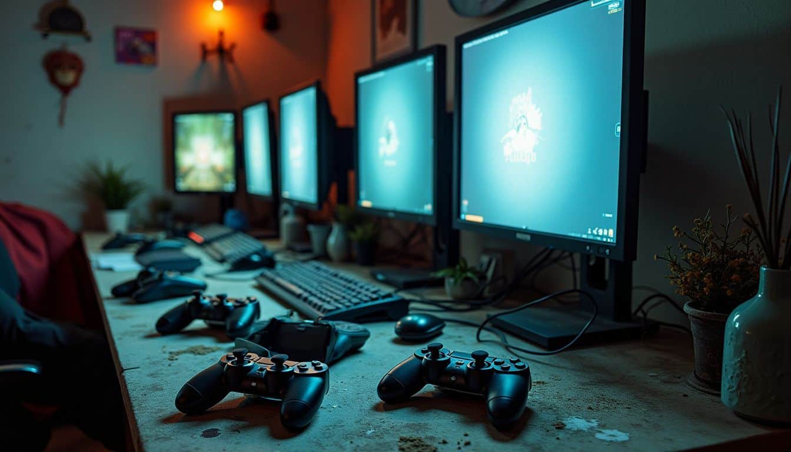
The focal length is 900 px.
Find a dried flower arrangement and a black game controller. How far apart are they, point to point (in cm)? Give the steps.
Dried flower arrangement: at (714, 263), depth ≈ 106.6 cm
Black game controller: at (464, 380), depth ≈ 102.7 cm
Offset across the image ≈ 32.8 cm
Depth offset = 106.6 - 102.7 = 3.9 cm
Total distance = √(offset across the image² + depth offset²) = √(32.8² + 3.9²) = 33.0 cm
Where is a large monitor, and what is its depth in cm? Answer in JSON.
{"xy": [399, 135], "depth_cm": 179.5}
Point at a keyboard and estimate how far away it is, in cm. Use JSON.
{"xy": [331, 293], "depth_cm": 147.6}
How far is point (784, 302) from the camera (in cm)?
96.4
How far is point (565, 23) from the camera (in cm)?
127.1
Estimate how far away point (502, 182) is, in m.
1.446
